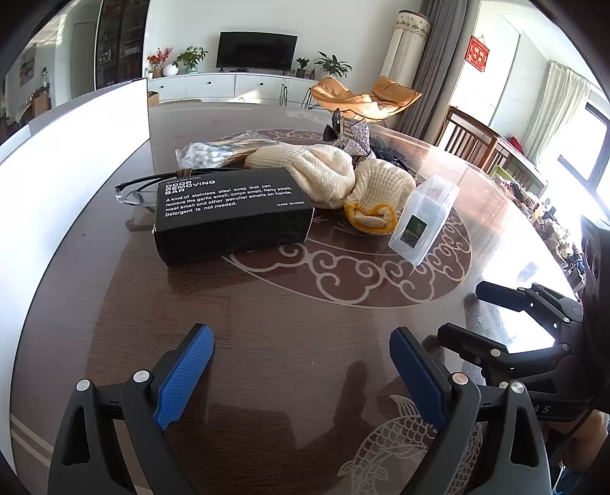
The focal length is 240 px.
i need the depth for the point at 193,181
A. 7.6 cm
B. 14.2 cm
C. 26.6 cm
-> B
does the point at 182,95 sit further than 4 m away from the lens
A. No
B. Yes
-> A
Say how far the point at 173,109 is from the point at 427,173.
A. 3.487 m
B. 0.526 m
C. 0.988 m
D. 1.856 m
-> B
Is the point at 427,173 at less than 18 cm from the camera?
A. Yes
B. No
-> B
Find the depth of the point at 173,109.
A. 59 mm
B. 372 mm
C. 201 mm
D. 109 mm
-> B
